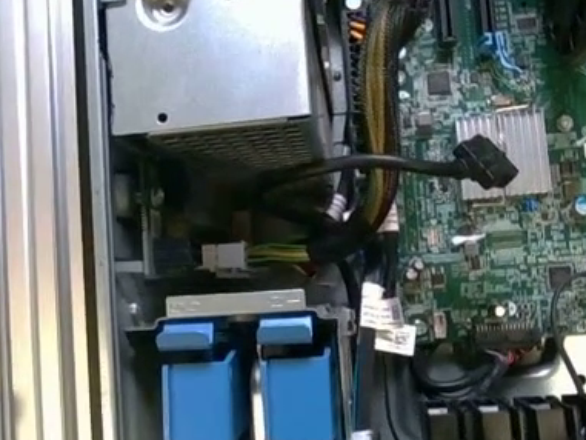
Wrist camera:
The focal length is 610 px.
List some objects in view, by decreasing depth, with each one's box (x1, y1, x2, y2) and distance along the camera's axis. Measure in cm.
silver heatsink: [455, 109, 552, 202]; 30.5 cm
black power connector: [452, 135, 518, 189]; 24.5 cm

